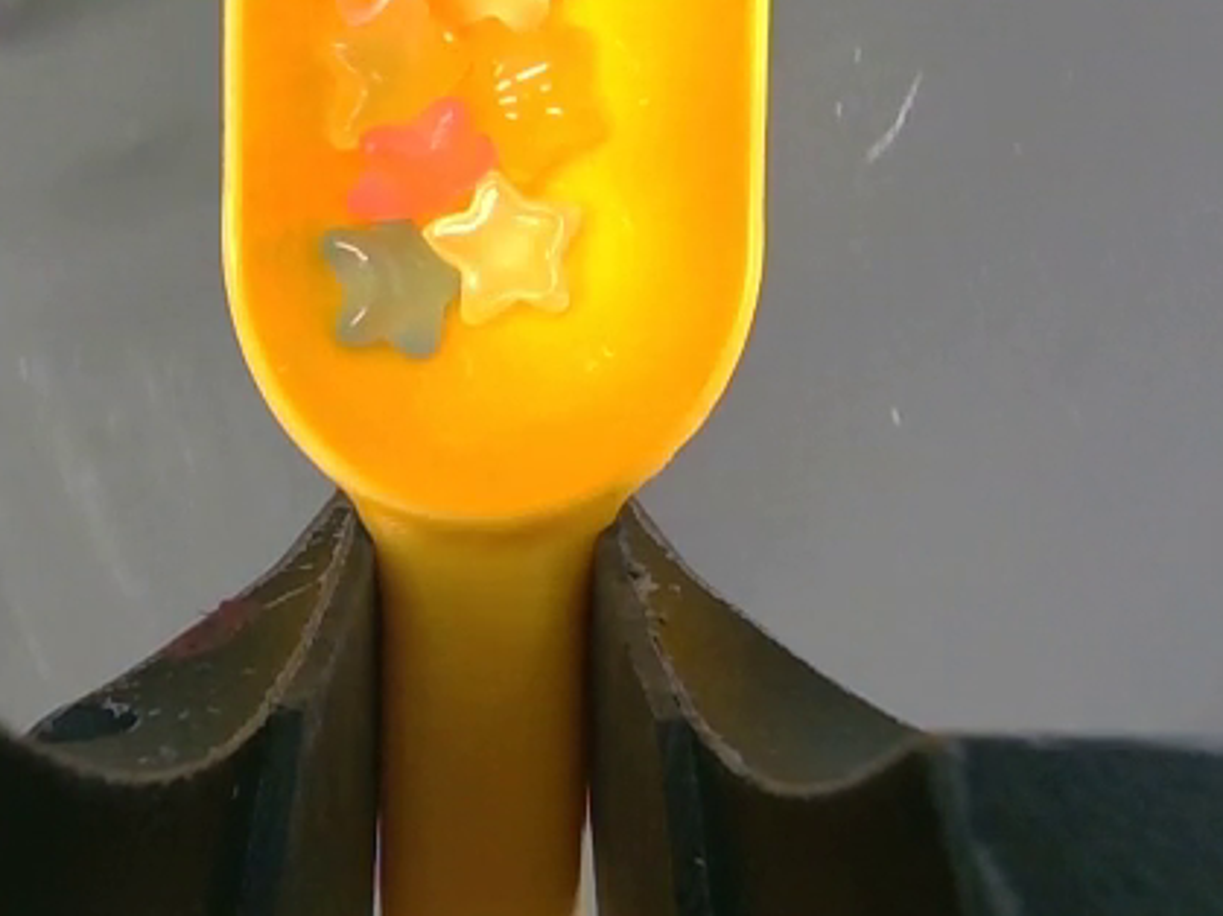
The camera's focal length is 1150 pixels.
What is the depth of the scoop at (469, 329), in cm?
11.3
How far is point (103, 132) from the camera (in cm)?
33.3
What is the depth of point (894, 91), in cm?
43.8
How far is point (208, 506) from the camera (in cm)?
36.8
